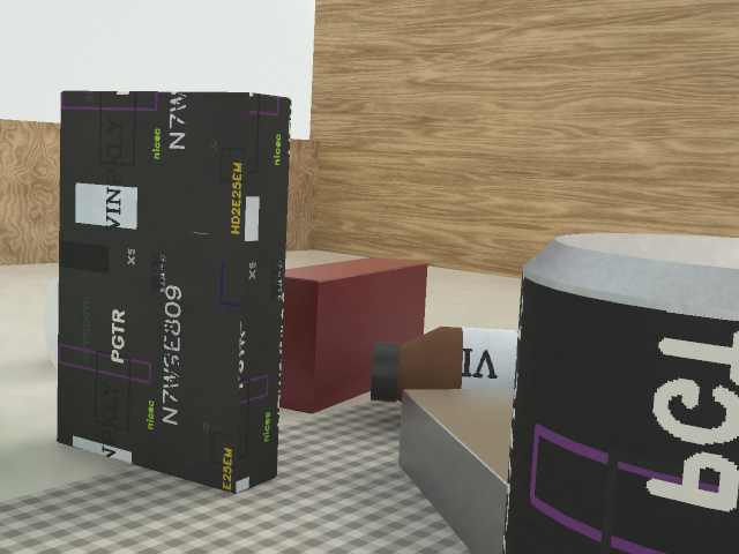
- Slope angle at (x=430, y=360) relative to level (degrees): 63 deg
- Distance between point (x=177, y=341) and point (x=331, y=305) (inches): 5.3 inches
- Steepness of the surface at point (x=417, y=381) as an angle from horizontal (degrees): 89 deg
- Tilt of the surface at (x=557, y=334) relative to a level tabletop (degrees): 90 deg
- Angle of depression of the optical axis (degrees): 7 deg
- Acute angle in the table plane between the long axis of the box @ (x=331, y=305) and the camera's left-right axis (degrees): 62 deg
